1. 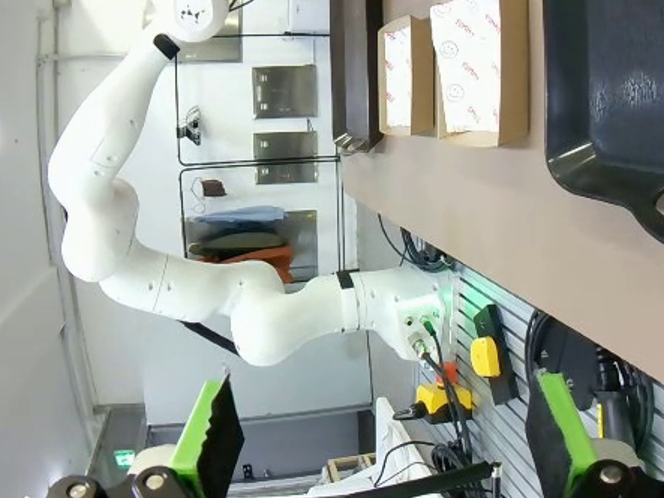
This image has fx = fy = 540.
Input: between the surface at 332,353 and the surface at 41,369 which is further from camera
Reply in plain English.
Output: The surface at 332,353 is the more distant one.
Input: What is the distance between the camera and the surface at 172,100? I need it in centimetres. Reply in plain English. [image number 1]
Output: 407 cm.
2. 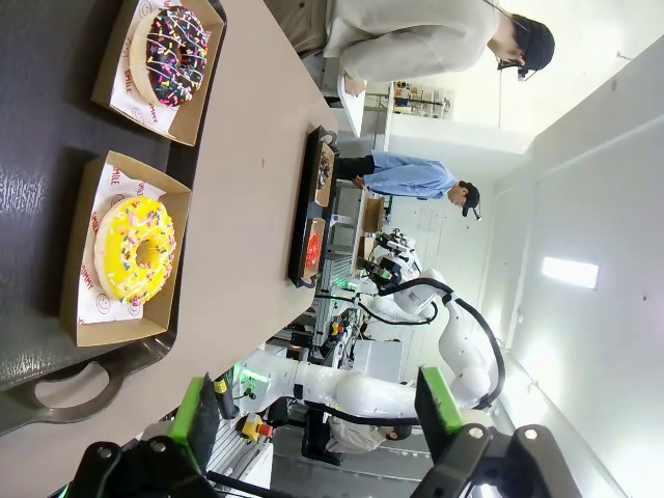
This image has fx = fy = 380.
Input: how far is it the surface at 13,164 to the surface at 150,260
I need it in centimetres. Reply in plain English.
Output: Close to 15 cm.
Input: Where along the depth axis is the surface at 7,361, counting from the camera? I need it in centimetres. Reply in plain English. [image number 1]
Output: 292 cm or so.
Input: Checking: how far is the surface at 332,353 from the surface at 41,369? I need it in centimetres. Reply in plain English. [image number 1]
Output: I get 235 cm.
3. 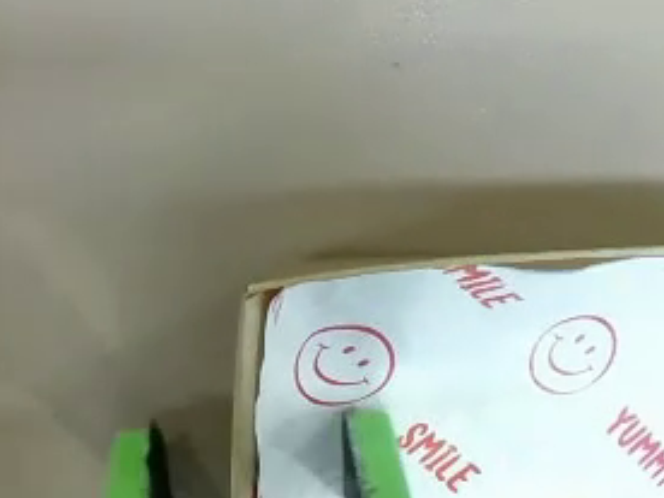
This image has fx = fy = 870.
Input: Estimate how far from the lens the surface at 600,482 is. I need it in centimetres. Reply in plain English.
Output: That's 18 cm.
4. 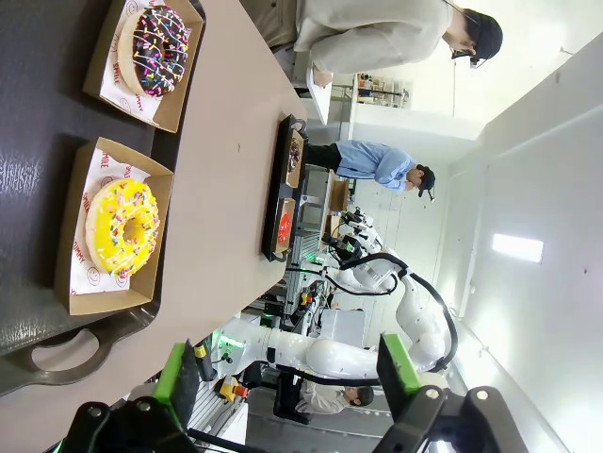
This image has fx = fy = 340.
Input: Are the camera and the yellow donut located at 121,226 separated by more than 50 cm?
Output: No
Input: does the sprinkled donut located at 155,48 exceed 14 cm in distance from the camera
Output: Yes
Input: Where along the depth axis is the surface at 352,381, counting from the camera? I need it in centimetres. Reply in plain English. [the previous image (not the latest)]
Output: 16 cm.
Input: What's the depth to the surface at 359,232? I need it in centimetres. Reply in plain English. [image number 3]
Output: 16 cm or so.
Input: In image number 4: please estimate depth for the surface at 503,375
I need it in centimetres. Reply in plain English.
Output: Roughly 259 cm.
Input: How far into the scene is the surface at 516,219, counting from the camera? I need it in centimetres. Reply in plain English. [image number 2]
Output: The depth is 433 cm.
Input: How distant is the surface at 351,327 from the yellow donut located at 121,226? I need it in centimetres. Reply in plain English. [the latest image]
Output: About 262 cm apart.
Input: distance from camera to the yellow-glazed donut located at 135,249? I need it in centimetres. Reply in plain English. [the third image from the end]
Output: It's about 29 cm away.
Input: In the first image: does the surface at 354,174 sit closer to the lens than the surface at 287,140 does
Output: Yes
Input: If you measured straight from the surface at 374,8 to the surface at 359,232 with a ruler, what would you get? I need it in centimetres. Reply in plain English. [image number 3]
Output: Looks like 4 cm.
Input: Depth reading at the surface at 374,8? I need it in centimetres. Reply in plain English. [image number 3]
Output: Close to 14 cm.
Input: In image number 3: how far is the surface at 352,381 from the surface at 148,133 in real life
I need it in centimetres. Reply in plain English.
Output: Somewhere around 6 cm.
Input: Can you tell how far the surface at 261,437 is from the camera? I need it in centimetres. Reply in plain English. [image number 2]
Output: Maybe 121 cm.
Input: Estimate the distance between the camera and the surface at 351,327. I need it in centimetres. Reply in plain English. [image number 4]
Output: Approximately 271 cm.
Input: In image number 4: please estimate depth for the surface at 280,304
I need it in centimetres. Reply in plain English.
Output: It's roughly 266 cm from the lens.
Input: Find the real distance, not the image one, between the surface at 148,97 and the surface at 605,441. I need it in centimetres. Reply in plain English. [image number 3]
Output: Around 12 cm.
